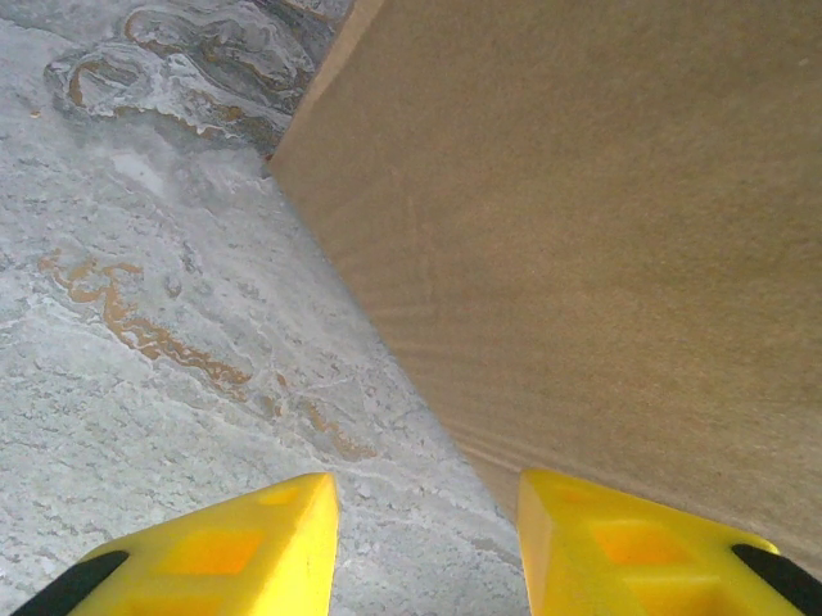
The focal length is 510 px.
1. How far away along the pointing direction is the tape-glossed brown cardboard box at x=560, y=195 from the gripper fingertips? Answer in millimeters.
11 millimetres
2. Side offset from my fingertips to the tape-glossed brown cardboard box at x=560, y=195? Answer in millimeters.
Right 21 millimetres
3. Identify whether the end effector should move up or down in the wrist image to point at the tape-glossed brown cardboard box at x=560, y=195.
Up
